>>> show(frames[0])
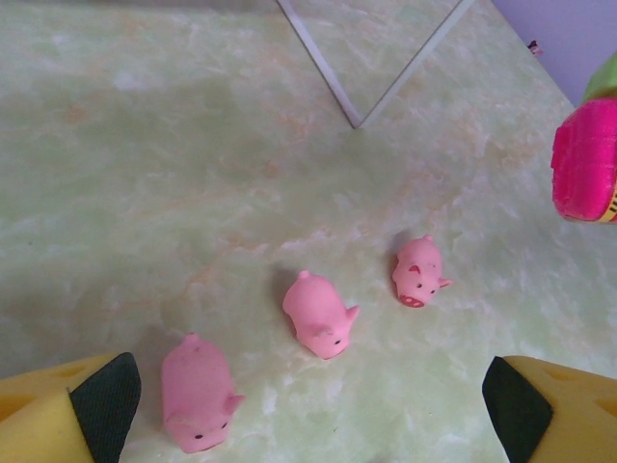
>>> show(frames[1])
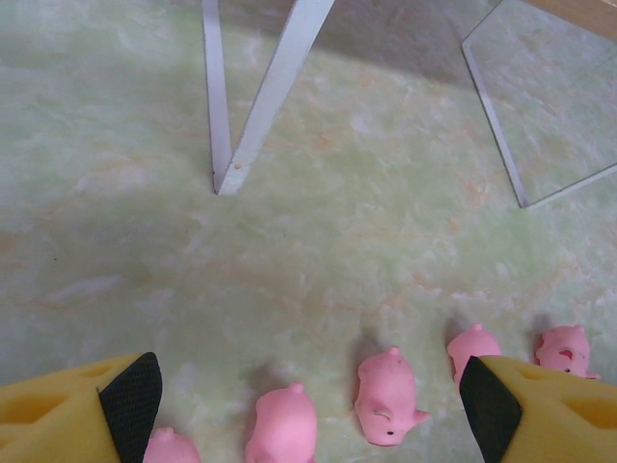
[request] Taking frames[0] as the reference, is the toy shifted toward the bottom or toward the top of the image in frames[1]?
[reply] toward the bottom
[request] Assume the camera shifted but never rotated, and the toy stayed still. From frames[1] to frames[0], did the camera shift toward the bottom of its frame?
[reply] yes
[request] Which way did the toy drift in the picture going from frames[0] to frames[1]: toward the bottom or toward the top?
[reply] toward the bottom
